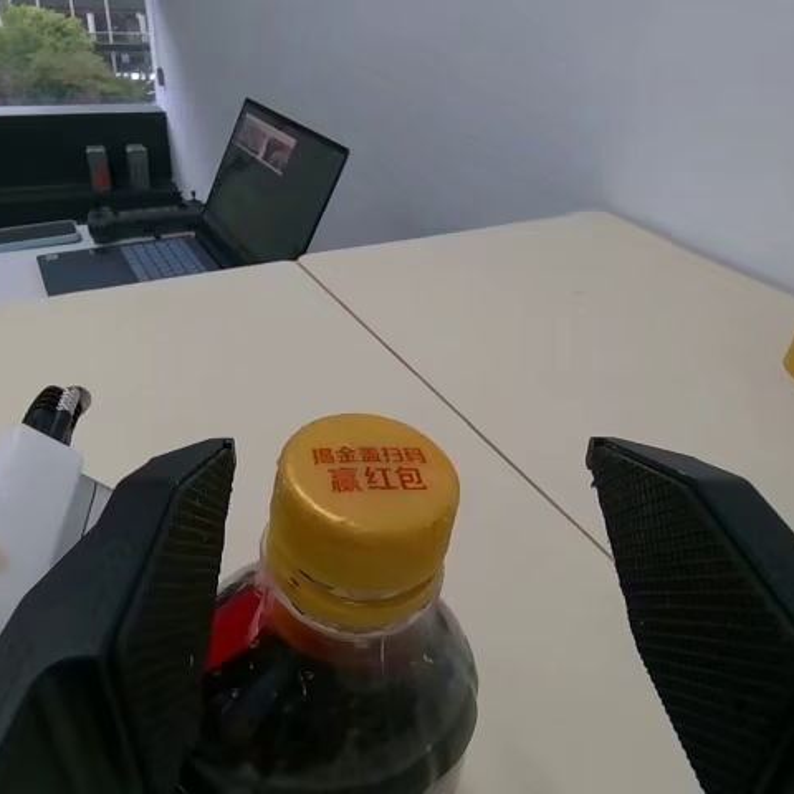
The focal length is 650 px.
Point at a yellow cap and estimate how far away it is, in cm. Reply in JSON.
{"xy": [366, 492], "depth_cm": 9.1}
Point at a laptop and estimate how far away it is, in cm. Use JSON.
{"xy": [278, 172], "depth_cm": 89.5}
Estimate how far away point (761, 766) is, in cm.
6.4
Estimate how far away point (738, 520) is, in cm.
7.1
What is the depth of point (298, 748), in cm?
10.5
